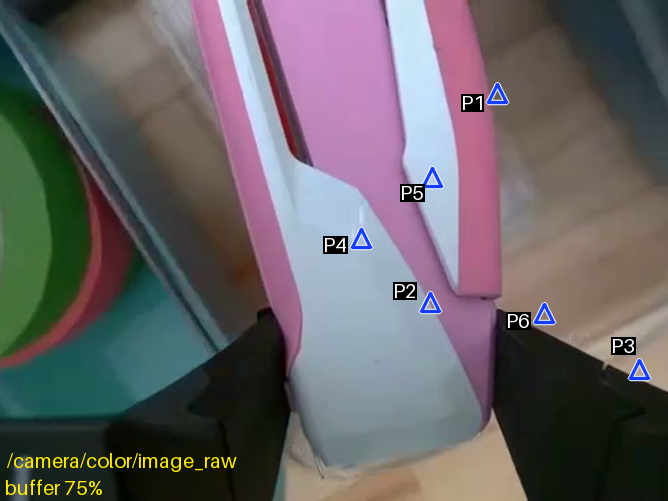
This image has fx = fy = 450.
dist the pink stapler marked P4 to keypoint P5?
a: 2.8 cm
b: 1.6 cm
b
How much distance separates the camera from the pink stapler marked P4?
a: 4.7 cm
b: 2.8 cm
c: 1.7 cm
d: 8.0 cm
d
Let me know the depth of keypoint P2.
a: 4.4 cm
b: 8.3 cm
b
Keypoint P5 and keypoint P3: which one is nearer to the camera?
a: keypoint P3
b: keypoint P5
b
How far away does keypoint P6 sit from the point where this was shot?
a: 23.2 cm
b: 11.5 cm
a
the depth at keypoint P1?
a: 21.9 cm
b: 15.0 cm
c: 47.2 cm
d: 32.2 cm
a
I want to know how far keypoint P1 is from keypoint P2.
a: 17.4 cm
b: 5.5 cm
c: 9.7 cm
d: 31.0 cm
a
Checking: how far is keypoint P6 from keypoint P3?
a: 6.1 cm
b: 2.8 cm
a
